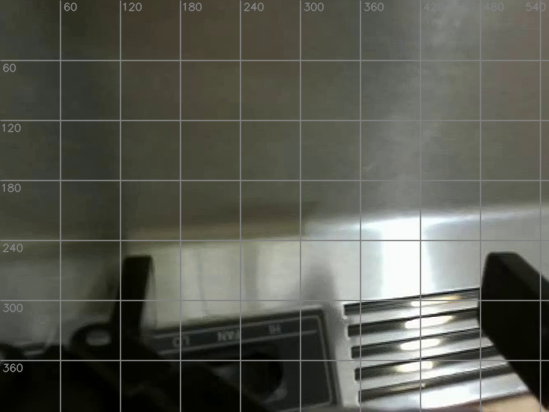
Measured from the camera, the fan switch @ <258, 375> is seventeen centimetres away.
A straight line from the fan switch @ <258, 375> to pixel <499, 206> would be eleven centimetres long.
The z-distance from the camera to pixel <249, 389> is seventeen centimetres.
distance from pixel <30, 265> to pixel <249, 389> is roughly seven centimetres
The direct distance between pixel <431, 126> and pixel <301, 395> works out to eight centimetres.
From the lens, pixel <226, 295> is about eighteen centimetres away.
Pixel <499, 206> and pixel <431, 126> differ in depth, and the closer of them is pixel <431, 126>.
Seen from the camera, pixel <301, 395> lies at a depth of eighteen centimetres.
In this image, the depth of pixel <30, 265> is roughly fifteen centimetres.
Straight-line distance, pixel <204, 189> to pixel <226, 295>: four centimetres.
